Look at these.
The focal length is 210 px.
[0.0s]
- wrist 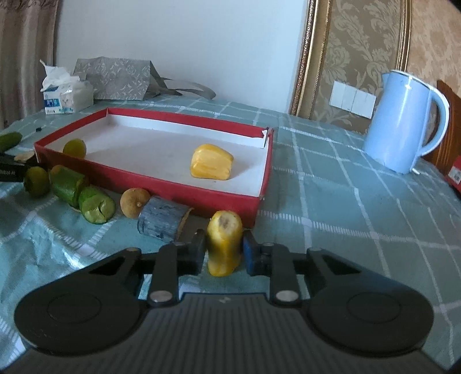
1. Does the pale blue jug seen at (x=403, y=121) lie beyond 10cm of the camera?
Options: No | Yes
Yes
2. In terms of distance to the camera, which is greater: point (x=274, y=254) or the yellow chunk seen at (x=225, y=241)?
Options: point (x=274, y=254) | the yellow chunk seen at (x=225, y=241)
the yellow chunk seen at (x=225, y=241)
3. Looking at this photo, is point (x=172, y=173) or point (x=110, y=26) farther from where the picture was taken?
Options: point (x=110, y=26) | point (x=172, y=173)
point (x=110, y=26)
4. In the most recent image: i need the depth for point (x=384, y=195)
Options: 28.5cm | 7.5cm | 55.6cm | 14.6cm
28.5cm
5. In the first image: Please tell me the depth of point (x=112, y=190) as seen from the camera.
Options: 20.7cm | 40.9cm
20.7cm
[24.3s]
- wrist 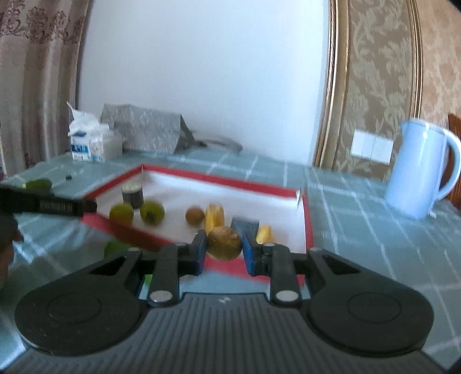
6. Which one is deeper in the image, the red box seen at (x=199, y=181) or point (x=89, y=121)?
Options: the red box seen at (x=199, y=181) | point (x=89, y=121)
point (x=89, y=121)
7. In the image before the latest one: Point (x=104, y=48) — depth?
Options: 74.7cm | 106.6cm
74.7cm
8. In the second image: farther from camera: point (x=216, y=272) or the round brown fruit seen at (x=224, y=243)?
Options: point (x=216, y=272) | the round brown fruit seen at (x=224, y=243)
point (x=216, y=272)
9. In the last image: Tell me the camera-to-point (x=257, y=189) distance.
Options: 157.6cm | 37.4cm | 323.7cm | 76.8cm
37.4cm
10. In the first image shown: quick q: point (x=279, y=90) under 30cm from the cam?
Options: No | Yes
No
